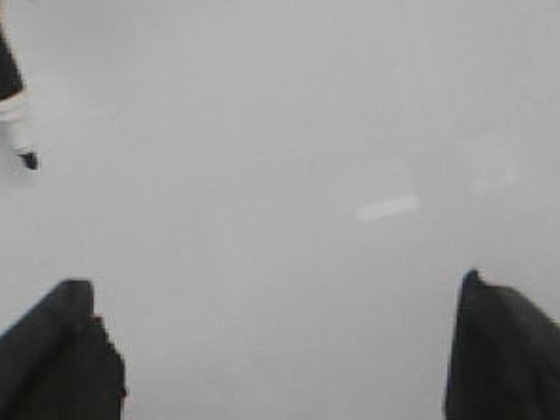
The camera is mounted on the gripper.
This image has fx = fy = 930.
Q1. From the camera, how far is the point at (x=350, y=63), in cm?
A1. 34.6

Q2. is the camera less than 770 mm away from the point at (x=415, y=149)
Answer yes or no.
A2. Yes

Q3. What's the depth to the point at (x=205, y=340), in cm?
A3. 39.5

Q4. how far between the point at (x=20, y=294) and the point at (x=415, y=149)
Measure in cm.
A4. 16.4

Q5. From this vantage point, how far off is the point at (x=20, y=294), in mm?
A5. 365

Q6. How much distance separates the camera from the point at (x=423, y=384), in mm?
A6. 437

